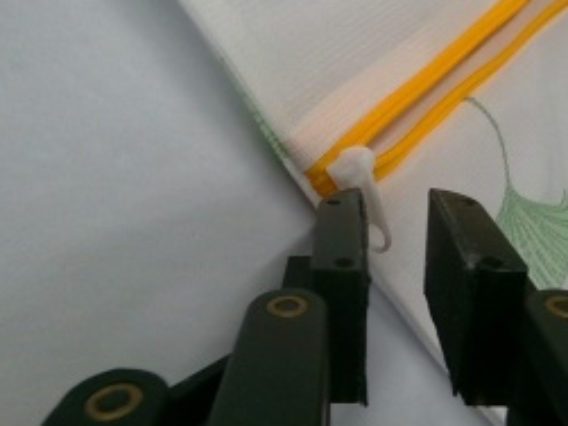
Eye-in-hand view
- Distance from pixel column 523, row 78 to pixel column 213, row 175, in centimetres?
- 11.6 centimetres.
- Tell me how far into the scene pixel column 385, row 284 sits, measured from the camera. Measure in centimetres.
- 12.6 centimetres.
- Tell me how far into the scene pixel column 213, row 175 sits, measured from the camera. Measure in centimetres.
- 12.1 centimetres.
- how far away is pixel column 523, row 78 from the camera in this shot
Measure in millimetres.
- 164 millimetres.
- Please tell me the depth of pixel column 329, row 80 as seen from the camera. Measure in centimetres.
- 13.0 centimetres.
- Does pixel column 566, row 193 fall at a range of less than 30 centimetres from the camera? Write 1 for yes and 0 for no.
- 1
